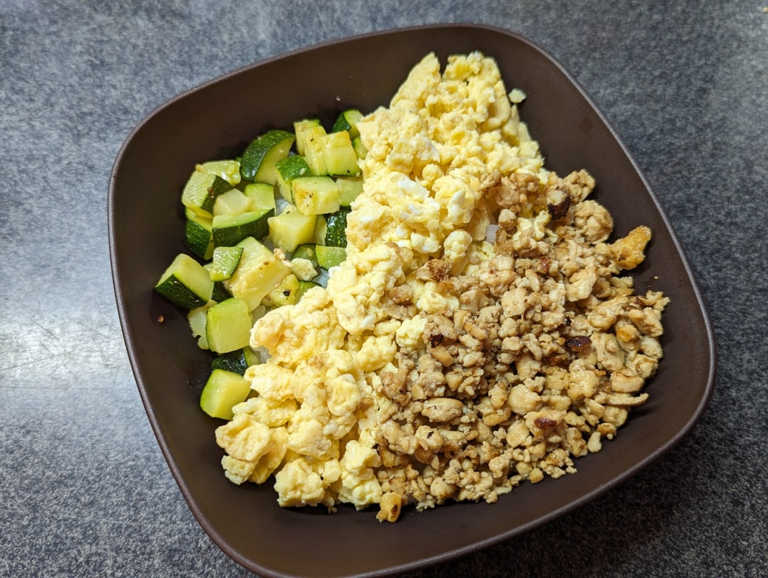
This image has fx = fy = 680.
**Give me the range from the camera to the diced zucchini at <255, 273>. I need it in millimeters. No need to be exact.**
219 mm

**What's the camera depth reading for the food in bowl at <419, 309> in millimeters? No need to be exact.**
220 mm

**Judging by the image, how wide do you think the food in bowl at <419, 309> is in millimeters? No need to be exact.**
145 mm

**How wide is the diced zucchini at <255, 273> from the gripper's point of view in millimeters? No need to be exact.**
19 mm

